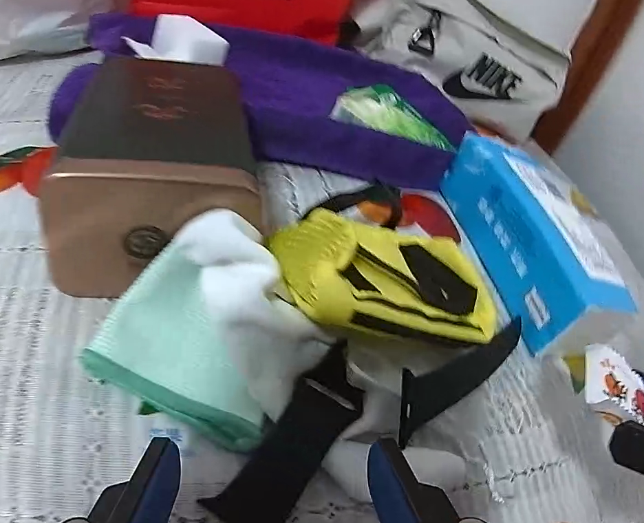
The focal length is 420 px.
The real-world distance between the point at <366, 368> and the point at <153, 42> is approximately 0.325 m.
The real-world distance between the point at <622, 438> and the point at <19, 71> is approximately 0.484 m.
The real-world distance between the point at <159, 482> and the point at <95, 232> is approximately 0.093 m.
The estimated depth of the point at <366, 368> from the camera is 0.149 m.
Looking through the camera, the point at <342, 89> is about 0.417 m away.
